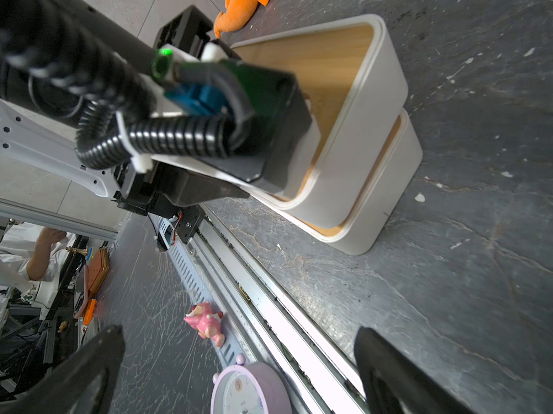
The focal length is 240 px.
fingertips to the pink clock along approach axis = 7.5 cm
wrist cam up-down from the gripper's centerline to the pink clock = down by 18.3 cm
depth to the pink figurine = 32.2 cm
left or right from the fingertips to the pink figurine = left
